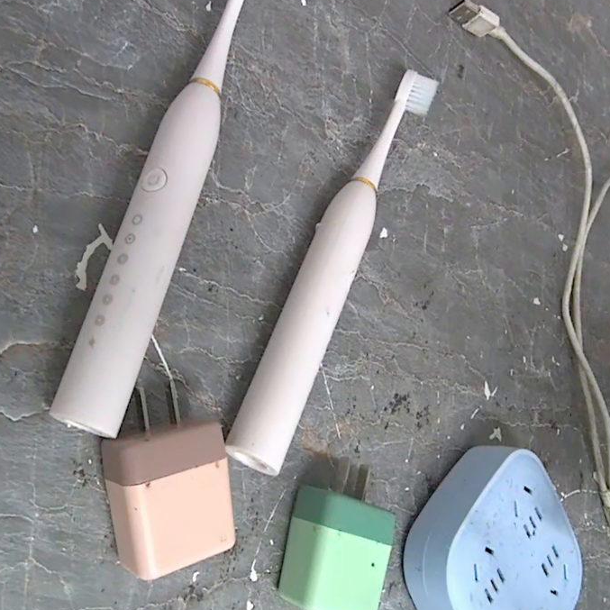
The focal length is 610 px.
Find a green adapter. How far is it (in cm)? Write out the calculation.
Pixel: (343, 532)
Edge pixels: (288, 528), (391, 551)
Size in the image = √((391 - 288)² + (551 - 528)²) = 106 px
Actual size ≈ 4.5 cm
Distance from the camera = focal length · actual size / size in the image = 610 · 4.5 / 106 = 25.9 cm
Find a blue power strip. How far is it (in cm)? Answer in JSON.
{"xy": [493, 550], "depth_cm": 29.3}
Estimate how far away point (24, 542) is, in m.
0.210
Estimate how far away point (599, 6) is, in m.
0.459
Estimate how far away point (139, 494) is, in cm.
20.6
